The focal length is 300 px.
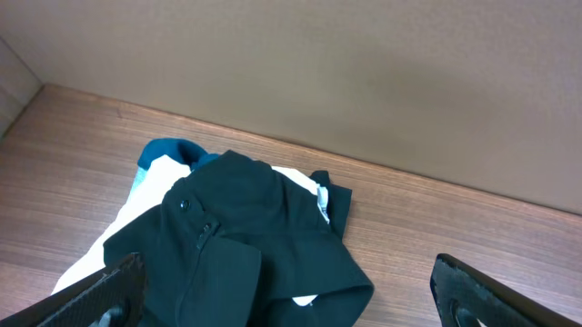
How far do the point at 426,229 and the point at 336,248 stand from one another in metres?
0.242

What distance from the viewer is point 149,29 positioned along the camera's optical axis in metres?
0.327

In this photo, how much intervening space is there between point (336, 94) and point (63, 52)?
0.384 m

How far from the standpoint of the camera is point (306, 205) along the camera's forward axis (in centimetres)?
31.0

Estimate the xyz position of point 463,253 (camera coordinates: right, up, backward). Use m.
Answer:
(0.267, -0.139, -0.455)

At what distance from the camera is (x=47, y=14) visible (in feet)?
1.123

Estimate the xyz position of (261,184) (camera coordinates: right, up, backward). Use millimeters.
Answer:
(-31, -21, -308)

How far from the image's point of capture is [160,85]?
0.431m

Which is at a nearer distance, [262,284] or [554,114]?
[262,284]

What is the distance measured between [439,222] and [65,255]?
54.7 cm

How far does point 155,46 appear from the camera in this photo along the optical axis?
1.155ft

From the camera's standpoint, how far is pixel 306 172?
485mm

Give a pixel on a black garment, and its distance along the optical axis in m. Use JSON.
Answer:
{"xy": [235, 226], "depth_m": 0.286}

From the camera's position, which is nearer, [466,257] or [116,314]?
[116,314]

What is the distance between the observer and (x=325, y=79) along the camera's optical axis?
341mm

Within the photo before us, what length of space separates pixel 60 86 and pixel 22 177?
16.8cm

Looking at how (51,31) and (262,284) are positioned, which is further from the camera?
(51,31)

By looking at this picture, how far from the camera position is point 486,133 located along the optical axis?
36.5cm
